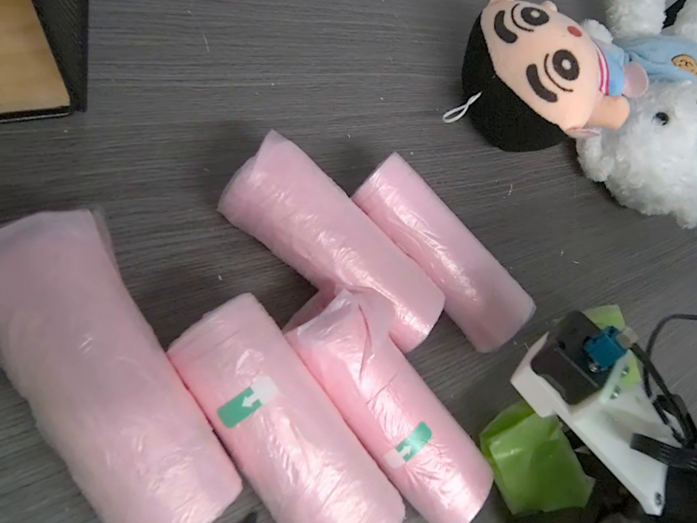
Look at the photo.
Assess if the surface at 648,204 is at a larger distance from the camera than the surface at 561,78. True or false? true
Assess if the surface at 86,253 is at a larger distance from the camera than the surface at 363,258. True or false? false
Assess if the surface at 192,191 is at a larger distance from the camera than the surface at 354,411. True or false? true
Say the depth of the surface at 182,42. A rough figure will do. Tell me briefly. 34 centimeters, roughly.
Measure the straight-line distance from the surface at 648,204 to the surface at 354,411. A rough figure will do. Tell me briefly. Looks like 37 centimeters.
